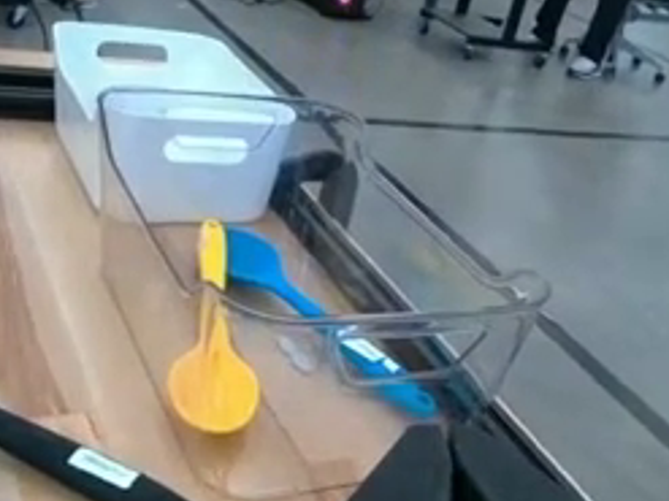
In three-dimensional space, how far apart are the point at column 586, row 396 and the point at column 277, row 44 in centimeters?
281
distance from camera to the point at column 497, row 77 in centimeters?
489
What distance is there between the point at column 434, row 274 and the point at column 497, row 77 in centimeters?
442
